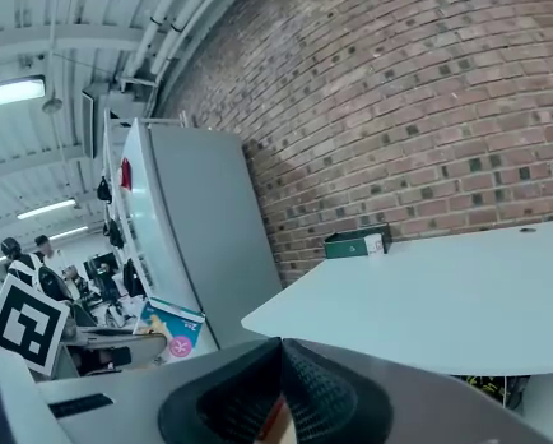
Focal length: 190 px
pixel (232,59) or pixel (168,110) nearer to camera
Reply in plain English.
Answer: Pixel (232,59) sits closer.
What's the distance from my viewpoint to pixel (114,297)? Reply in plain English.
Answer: Pixel (114,297) sits about 3030 millimetres away.
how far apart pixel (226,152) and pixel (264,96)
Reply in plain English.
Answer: My estimate is 416 millimetres.
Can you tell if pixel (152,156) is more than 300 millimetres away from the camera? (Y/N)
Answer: Y
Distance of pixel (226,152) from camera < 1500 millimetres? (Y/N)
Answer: Y
